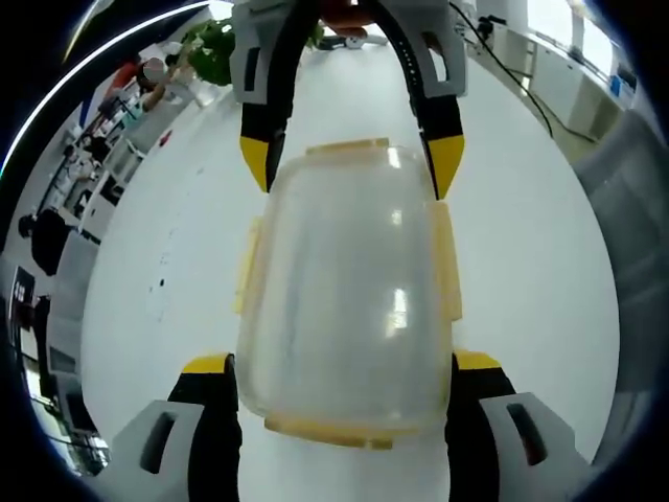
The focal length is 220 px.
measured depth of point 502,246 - 6.3 in
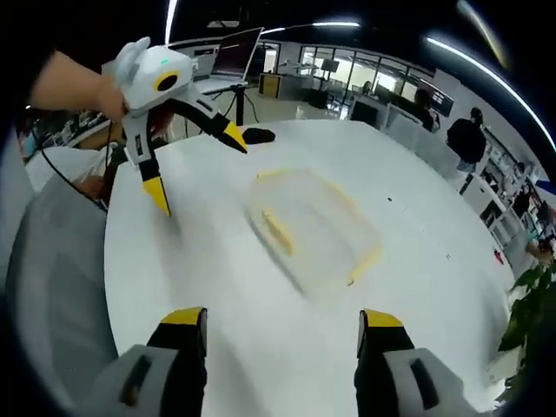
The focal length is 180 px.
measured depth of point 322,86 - 149.6 in
